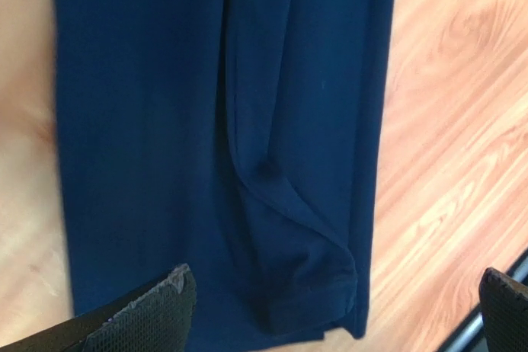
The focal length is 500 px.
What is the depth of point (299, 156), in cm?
28.9
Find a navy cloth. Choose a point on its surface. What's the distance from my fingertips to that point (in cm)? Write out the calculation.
Where the fingertips would meet: at (335, 281), depth ≈ 14.9 cm
Navy cloth: at (224, 31), depth ≈ 25.8 cm
Ahead = object depth - fingertip depth = 25.8 - 14.9 = 10.9 cm
Right of the fingertips ≈ -5.8 cm
Down from the fingertips ≈ -11.6 cm
Total distance = √(ahead² + right² + down²) = √(10.9² + (-5.8)² + (-11.6)²) = 16.9 cm
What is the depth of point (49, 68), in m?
0.23
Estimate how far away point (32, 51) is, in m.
0.23
